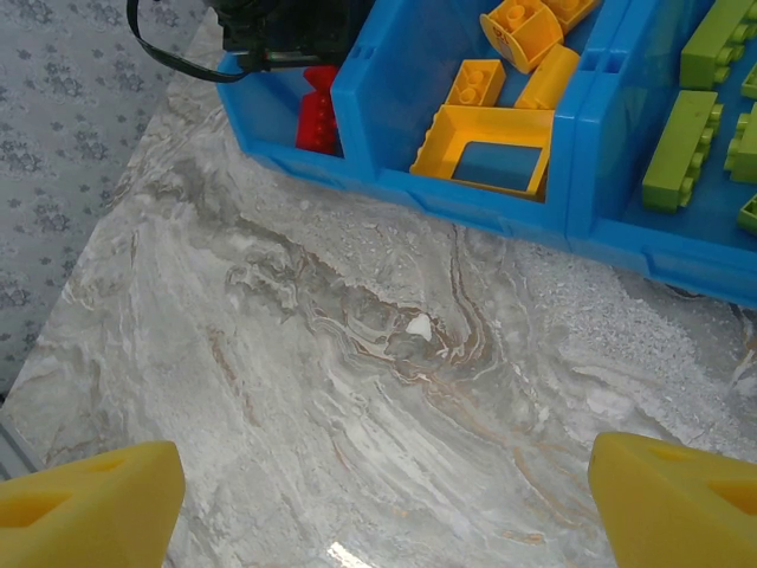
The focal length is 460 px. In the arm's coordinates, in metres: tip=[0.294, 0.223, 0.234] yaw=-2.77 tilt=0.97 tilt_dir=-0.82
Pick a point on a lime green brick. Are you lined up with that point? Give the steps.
Lime green brick: pixel (674, 172)
Spot straight below the gripper: (562, 480)
Gap right in the image ≈ 0.095 m
Gap up in the image ≈ 0.155 m
Image right, in the arm's axes = (cos(yaw), sin(yaw)) = (cos(-2.77), sin(-2.77)) = (-0.932, -0.363)
Image up, in the arm's axes = (-sin(yaw), cos(yaw)) = (0.363, -0.932)
Move = gap right × image right + gap up × image up = 0.095 × (-0.932, -0.363) + 0.155 × (0.363, -0.932) = (-0.032, -0.179) m
Goal = tip + move = (0.294, 0.223) + (-0.032, -0.179) = (0.262, 0.044) m
Distance to move = √((-0.032)² + (-0.179)²) = 0.182 m
Lined up (within 0.02 m)? 0.182 ≥ 0.02, so no
